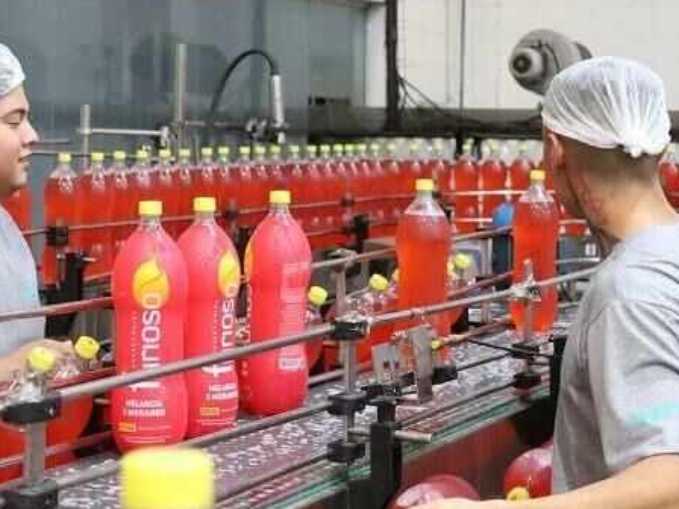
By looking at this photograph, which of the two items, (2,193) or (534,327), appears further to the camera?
(534,327)

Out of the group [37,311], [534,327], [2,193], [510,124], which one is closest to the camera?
[37,311]

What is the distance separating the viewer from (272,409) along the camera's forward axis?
1934 millimetres

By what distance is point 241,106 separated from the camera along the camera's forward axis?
6407 mm

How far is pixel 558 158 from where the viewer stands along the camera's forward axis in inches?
67.1

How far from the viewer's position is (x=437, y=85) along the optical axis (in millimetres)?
7831

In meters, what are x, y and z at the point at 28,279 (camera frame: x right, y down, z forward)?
(-0.52, 0.04, 2.24)

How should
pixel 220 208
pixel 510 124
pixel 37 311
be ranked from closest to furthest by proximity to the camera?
pixel 37 311 < pixel 220 208 < pixel 510 124

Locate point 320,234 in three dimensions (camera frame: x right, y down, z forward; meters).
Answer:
(-0.07, -0.07, 4.75)

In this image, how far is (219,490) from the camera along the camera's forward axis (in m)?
1.58

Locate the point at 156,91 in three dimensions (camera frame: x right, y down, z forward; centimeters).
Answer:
(-78, -70, 577)

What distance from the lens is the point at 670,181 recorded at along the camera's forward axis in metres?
5.68

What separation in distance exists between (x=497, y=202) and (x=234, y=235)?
175 cm

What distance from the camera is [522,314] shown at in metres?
2.65

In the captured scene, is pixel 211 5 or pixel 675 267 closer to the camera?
pixel 675 267

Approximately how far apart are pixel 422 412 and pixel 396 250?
548 millimetres

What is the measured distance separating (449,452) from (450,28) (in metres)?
6.09

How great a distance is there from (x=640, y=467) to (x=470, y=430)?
2.70ft

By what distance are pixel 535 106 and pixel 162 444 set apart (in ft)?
19.5

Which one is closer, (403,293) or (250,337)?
(250,337)

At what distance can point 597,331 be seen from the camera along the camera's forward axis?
58.8 inches

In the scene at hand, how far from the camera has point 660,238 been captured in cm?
154

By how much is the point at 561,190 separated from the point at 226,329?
1.58 feet
